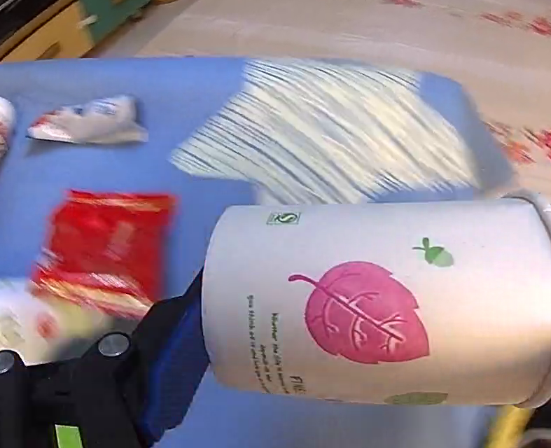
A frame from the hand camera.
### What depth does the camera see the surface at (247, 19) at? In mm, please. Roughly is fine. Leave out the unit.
1498

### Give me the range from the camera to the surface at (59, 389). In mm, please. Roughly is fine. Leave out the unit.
75

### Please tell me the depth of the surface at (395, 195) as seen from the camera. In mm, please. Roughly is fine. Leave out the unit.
261

